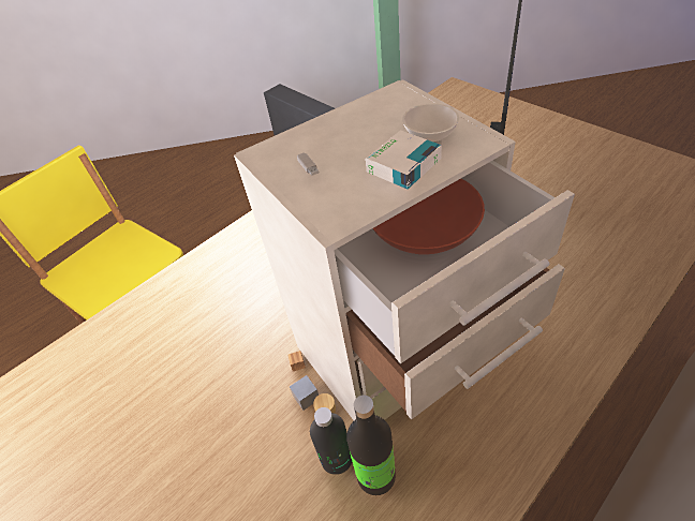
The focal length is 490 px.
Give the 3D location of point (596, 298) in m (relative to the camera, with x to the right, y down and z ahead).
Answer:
(0.611, 0.093, 1.185)

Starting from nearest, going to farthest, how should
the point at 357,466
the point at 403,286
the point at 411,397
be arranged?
the point at 411,397, the point at 403,286, the point at 357,466

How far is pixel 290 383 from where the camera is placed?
1.123 metres

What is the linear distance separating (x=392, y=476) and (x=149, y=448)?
521 mm

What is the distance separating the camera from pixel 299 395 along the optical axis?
1.051m

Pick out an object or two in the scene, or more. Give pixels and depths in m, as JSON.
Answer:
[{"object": "box", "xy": [403, 159], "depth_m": 0.688}, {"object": "bowl", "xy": [430, 121], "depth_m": 0.778}, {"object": "bottle", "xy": [330, 441], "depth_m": 0.871}]

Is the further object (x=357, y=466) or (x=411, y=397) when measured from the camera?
(x=357, y=466)

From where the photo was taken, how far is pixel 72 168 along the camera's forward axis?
1965mm

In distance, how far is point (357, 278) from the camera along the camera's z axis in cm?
63.2

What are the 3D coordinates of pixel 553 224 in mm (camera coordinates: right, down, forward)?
(289, -50, 678)

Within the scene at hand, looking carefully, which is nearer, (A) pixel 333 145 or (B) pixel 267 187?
(B) pixel 267 187

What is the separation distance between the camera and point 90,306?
1909mm

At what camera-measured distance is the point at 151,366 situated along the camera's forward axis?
119.7 centimetres

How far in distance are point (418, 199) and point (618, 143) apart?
124.3 centimetres

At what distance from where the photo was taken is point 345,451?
0.925 meters

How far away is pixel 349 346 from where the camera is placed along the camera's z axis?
793 mm

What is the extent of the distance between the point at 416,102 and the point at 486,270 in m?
0.351

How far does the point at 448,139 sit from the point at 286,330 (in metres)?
0.667
